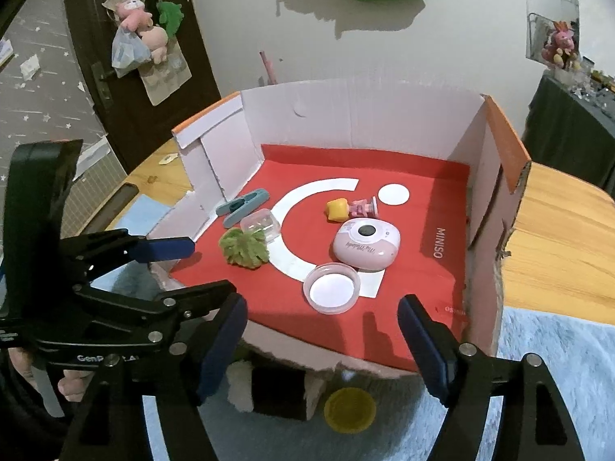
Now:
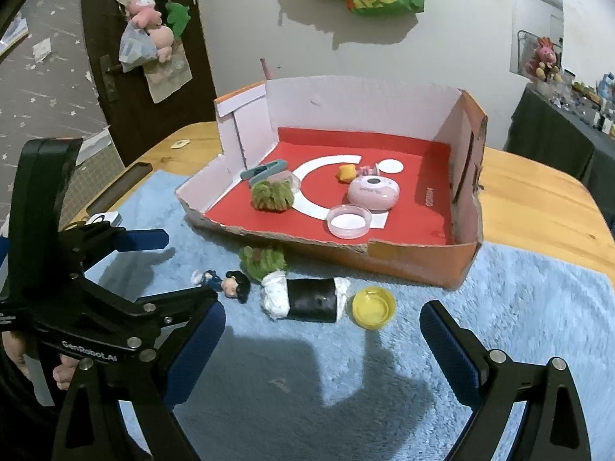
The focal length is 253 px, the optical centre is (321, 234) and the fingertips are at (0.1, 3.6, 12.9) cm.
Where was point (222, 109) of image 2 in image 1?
[184, 139]
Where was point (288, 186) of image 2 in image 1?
[260, 237]
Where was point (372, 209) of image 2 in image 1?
[363, 269]
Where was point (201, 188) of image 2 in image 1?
[171, 233]
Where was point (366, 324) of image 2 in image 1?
[340, 429]
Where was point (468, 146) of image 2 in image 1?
[495, 183]
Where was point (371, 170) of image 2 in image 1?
[367, 207]
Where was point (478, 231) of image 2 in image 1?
[496, 324]
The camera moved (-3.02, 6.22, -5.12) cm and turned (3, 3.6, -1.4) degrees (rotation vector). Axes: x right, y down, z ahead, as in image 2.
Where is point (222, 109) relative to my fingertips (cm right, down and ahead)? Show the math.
Same point in image 1: (184, 139)
Lens distortion: too large to triangulate
Depth by eye ≈ 25.8 cm
Right of the camera ≈ -11.8 cm
Down from the camera ≈ -14.9 cm
Offset = (right, down, depth) - fingertips = (-11.8, -14.9, 25.8) - (0.1, 3.6, 12.9) = (-11.9, -18.5, 12.9) cm
Between the fingers? no
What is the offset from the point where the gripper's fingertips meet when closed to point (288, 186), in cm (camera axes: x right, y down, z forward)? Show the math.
Same point in image 1: (260, 237)
Lens distortion: small
Without the rotation = (260, 237) rotated by (-3, -3.6, 1.4) degrees = (243, 249)
Shift in y = 249 - 186 = 63 px
Pixels from centre = 249 - 234 = 15 px
Depth = (focal length × move down - pixels from centre × move ahead) / shift = (253 × 6.22 - 15 × (-5.12)) / 63 = (1573.66 - (-76.8)) / 63 = 1650.46 / 63 = 26.2 cm
Right of the camera ≈ -3.5 cm
Down from the camera ≈ -5.1 cm
Offset = (right, down, depth) - fingertips = (-3.5, -5.1, 26.2) - (0.1, 3.6, 12.9) = (-3.6, -8.7, 13.3) cm
Between the fingers? no
